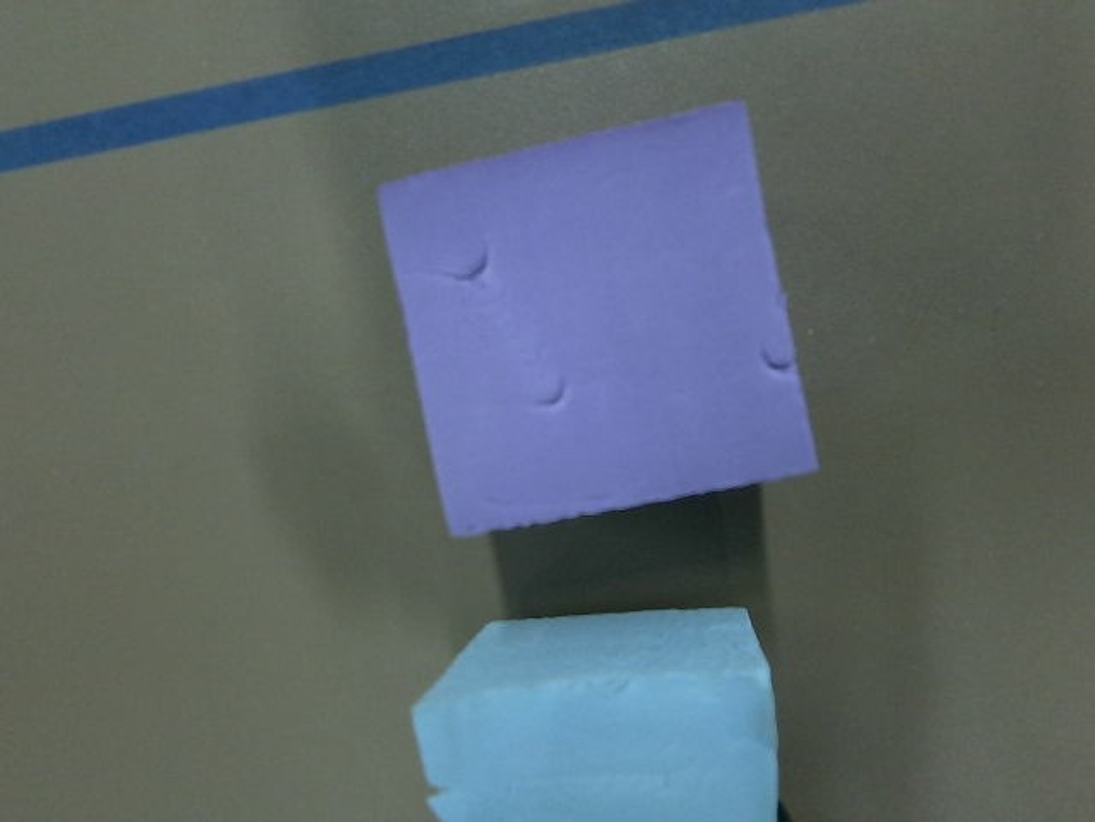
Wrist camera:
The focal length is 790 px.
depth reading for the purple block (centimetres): 13
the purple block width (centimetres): 6
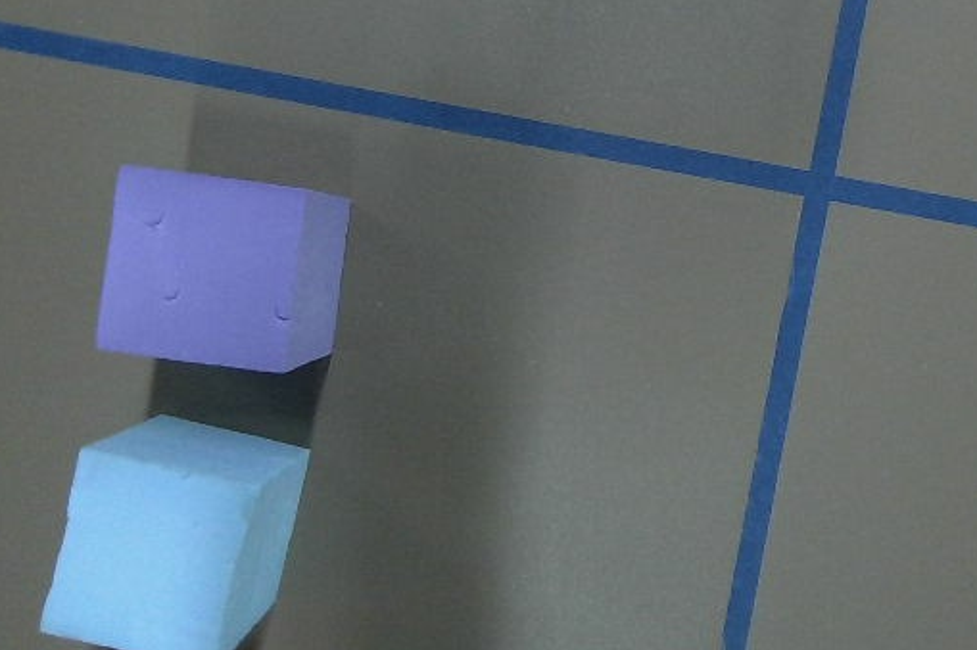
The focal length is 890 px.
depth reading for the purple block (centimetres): 29
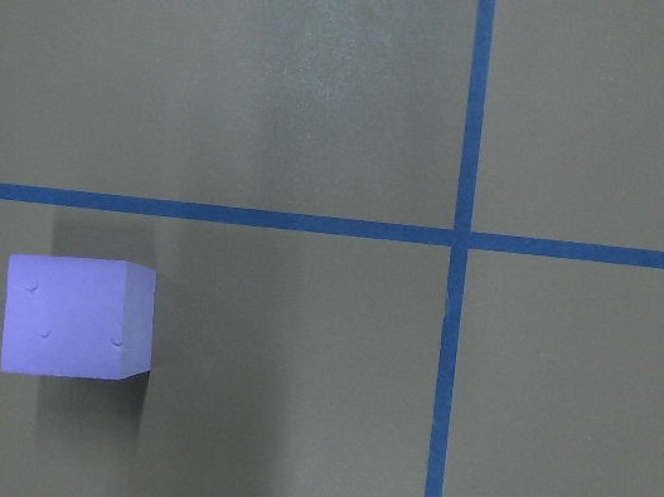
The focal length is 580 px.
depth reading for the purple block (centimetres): 29
